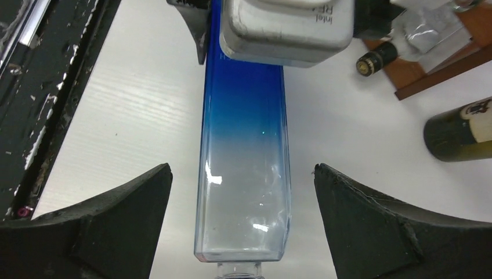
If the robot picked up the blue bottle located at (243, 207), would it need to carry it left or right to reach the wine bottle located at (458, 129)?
Right

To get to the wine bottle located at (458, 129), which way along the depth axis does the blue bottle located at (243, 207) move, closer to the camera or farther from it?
Farther

